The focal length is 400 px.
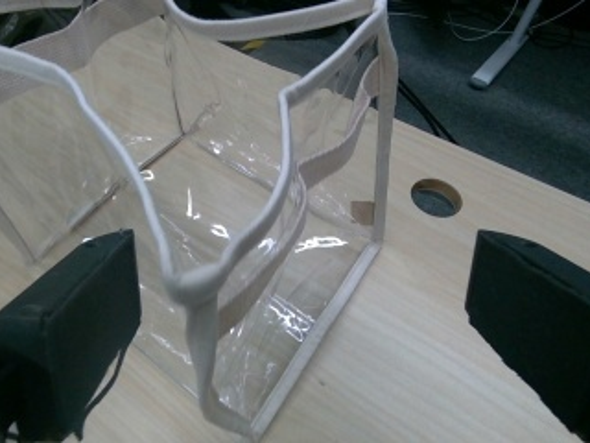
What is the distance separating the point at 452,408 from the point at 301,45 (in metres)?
1.65

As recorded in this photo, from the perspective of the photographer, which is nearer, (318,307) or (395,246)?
(318,307)

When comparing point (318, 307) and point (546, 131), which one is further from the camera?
point (546, 131)

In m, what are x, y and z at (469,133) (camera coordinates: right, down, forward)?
(0.597, -0.302, 1.418)

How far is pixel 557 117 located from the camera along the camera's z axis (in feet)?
4.91

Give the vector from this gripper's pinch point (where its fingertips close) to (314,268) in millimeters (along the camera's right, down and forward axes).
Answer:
(15, 32, 236)

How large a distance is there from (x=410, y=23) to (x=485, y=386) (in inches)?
74.09

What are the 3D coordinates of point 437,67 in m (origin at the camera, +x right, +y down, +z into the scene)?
(0.571, -0.619, 1.647)

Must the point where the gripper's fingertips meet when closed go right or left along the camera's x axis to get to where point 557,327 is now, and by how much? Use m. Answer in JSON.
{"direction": "right", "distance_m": 0.046}

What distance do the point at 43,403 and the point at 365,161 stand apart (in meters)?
0.40

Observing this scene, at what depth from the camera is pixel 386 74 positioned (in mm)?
225

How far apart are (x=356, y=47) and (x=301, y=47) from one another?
163.3 cm

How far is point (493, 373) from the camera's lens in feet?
1.00

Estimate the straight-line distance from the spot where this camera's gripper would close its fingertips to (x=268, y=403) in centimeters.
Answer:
20.8

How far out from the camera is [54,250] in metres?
0.34

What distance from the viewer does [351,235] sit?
372 mm

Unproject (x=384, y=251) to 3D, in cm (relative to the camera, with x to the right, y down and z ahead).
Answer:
(7.9, 2.7, 36.4)

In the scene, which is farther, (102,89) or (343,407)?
(102,89)

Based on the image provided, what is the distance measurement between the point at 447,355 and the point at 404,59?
1.59m

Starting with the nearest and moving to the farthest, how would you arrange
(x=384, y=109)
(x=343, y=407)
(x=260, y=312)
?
1. (x=384, y=109)
2. (x=343, y=407)
3. (x=260, y=312)

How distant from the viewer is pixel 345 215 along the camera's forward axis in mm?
386

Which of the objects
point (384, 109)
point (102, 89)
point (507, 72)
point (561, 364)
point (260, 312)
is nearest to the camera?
point (561, 364)

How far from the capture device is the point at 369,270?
352mm

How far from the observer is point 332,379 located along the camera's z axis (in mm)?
295

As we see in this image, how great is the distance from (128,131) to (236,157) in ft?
0.43

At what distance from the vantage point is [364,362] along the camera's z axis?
30.4 centimetres

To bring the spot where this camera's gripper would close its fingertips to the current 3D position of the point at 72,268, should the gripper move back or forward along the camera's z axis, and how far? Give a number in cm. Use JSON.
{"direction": "back", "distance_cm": 4.2}
